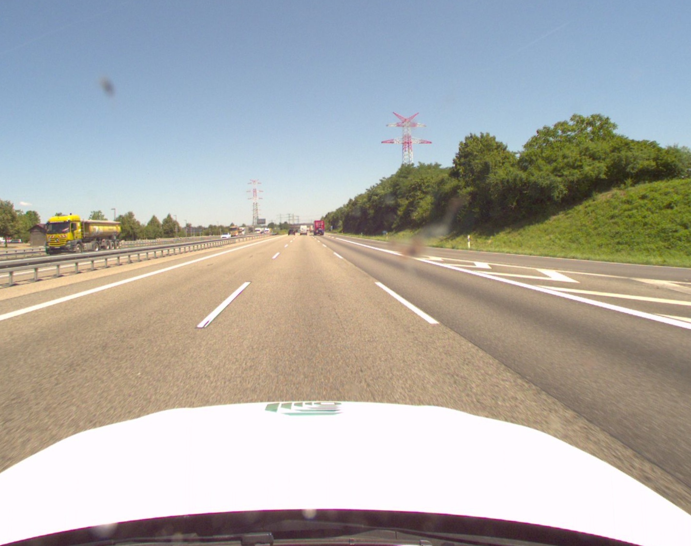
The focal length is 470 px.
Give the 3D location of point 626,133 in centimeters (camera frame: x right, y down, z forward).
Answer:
(2361, -1186, 4169)

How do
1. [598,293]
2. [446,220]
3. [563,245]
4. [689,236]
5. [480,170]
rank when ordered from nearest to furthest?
[598,293] → [689,236] → [563,245] → [480,170] → [446,220]

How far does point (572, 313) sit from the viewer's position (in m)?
8.94

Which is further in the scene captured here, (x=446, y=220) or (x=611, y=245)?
(x=446, y=220)

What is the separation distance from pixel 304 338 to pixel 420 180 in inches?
2488

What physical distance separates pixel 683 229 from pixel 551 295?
18.4 metres

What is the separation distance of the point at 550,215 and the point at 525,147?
1168 cm

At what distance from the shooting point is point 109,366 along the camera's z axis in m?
5.18

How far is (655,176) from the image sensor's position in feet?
112

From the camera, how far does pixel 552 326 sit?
780cm

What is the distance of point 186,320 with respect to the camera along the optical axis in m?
7.94

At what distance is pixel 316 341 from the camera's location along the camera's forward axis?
6582mm

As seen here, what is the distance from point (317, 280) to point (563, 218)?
85.1 ft

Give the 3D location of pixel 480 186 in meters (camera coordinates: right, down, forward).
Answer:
(12.42, -8.10, 45.07)

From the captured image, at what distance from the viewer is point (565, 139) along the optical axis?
41281 mm

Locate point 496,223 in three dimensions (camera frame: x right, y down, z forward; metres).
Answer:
(12.63, -4.27, 41.45)

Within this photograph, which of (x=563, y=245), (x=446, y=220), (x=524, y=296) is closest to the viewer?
(x=524, y=296)

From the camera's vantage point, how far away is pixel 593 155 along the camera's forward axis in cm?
3561

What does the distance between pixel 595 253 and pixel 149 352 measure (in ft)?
86.0

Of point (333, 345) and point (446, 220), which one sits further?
point (446, 220)

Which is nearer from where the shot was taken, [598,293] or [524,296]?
[524,296]

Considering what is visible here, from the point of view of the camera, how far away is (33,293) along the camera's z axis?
36.0 feet

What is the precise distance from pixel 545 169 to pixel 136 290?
33.4 m
